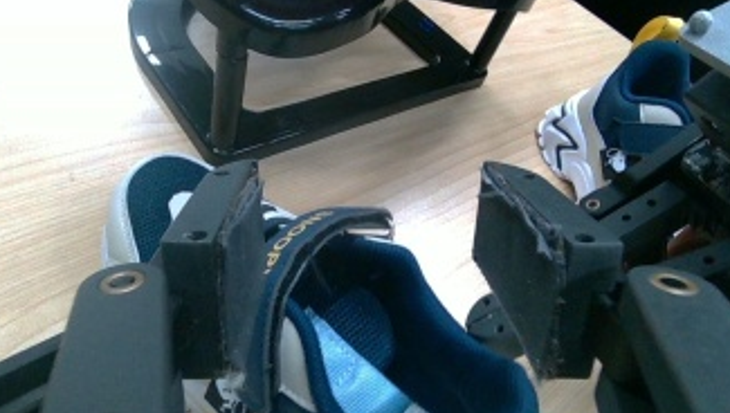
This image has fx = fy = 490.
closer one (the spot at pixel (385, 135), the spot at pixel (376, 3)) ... The spot at pixel (376, 3)
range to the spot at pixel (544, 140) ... 403 mm
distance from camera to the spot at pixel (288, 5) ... 234 mm
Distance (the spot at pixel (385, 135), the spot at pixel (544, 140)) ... 138 mm
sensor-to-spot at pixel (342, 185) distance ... 317 mm
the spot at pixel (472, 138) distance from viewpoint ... 390 mm
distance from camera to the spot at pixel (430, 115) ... 392 mm
